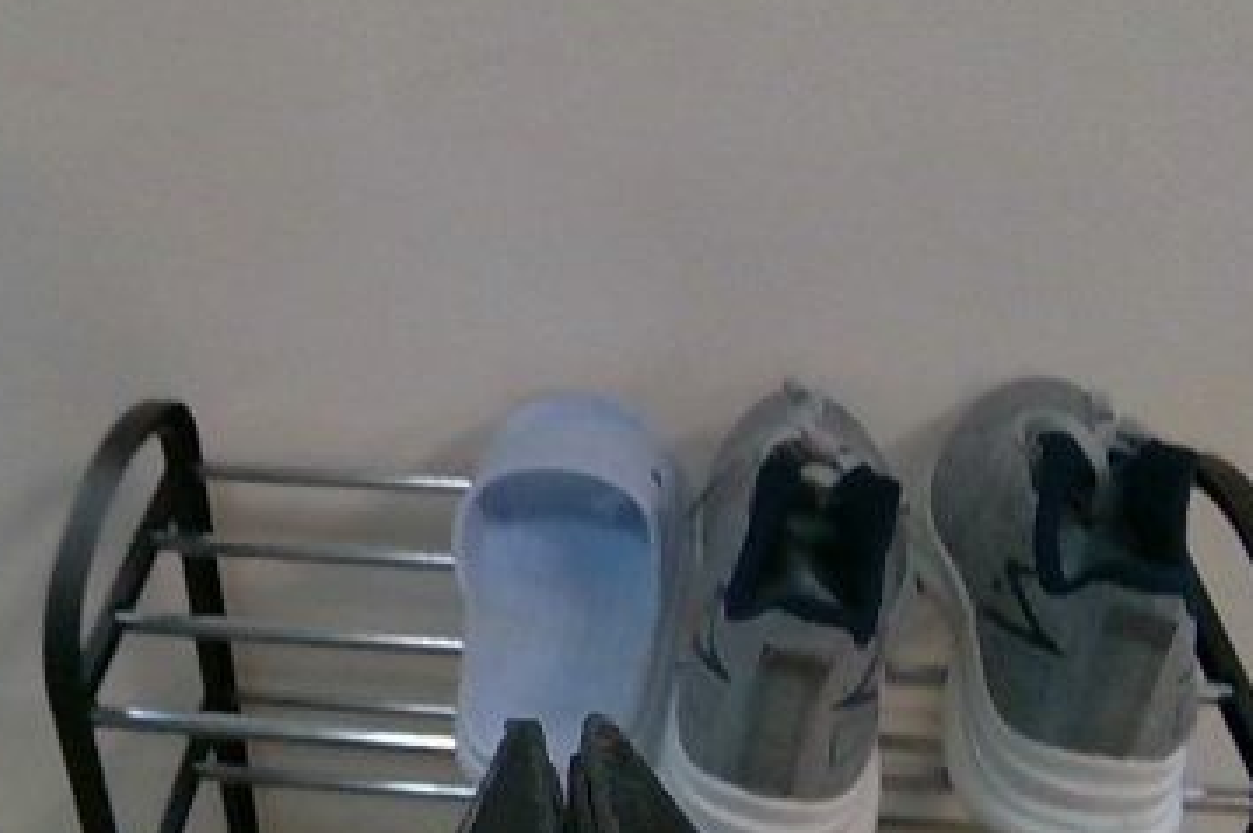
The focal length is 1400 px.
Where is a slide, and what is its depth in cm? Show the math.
Pixel: (558, 586)
Edge pixels: (460, 588), (677, 588)
Size in pixels = 677 − 460 = 217 px
True size ≈ 9.2 cm
Distance = focal length × true size / size in pixels = 1400 × 9.2 / 217 = 59.4 cm
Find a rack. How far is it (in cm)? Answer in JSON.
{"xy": [120, 610], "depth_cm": 62.6}
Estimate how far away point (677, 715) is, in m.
0.502
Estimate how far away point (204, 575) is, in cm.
74.7
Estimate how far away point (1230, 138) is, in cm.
59.7
